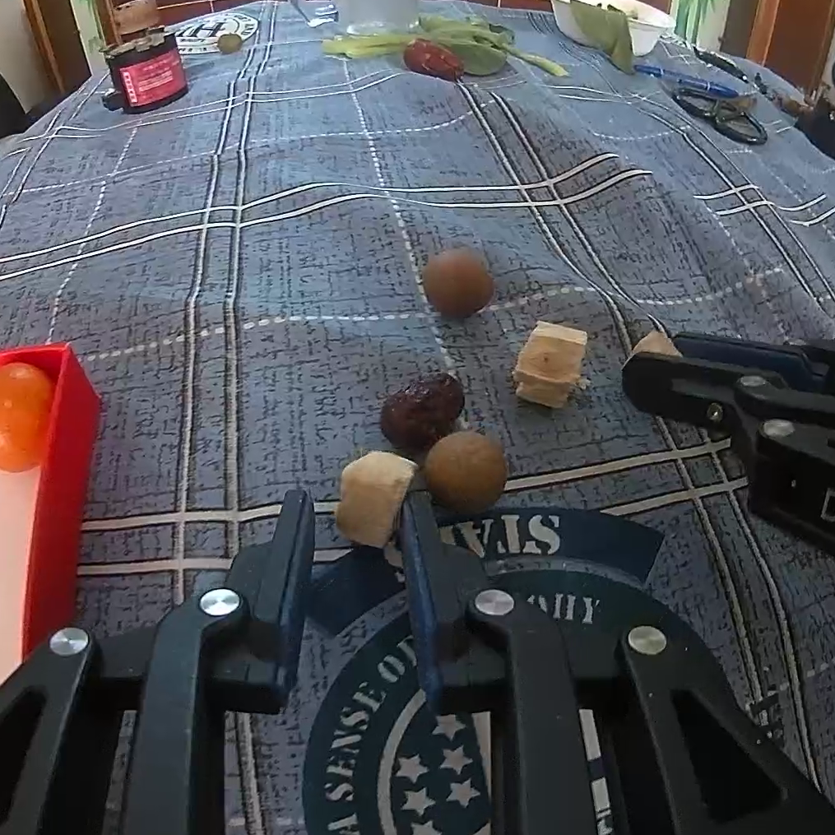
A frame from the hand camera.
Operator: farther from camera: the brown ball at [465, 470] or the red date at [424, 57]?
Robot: the red date
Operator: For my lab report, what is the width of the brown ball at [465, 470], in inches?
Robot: around 0.8 in
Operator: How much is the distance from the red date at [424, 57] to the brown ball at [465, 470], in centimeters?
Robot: around 31.6 cm
